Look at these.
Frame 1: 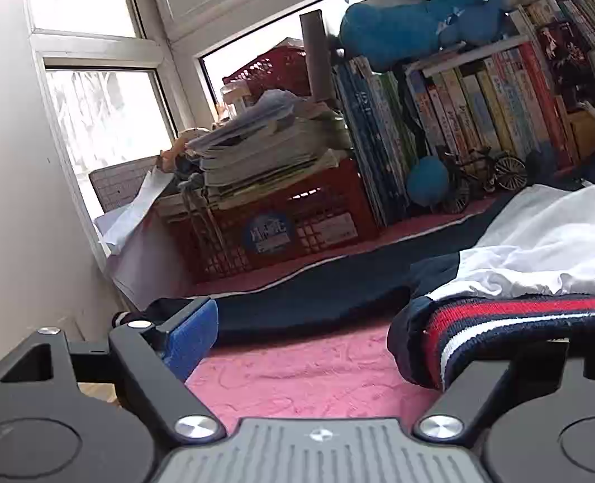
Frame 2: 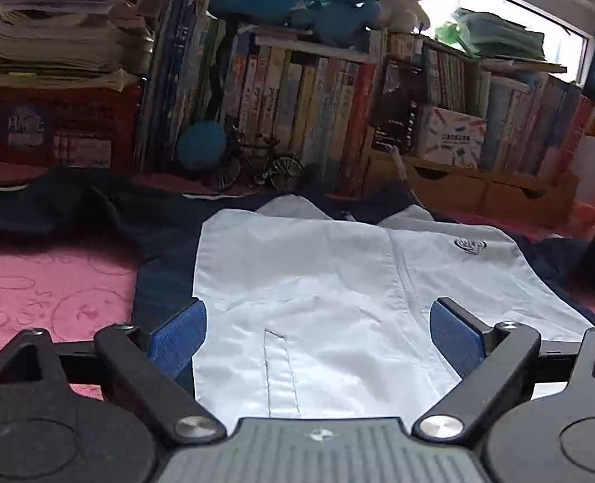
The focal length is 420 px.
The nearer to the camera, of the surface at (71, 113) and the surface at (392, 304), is the surface at (392, 304).
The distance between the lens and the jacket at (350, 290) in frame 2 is 38.0 cm.
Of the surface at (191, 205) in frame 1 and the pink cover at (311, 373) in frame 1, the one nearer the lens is the pink cover at (311, 373) in frame 1.
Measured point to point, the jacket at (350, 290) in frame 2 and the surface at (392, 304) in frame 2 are 4.0 cm apart.
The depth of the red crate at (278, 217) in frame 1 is 71.2 cm.
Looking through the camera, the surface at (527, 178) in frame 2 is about 73.3 cm away.
